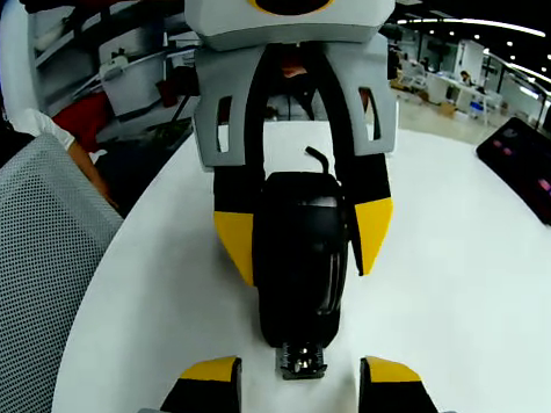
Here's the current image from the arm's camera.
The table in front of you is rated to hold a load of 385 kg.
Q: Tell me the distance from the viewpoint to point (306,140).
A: 0.398 m.
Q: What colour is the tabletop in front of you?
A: The tabletop is white.
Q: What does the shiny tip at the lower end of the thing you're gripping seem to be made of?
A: metal
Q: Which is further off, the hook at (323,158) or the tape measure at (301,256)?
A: The hook.
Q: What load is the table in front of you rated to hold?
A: 385 kg
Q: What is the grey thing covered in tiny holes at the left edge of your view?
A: a chair backrest
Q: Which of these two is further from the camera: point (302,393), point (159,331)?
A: Point (159,331).
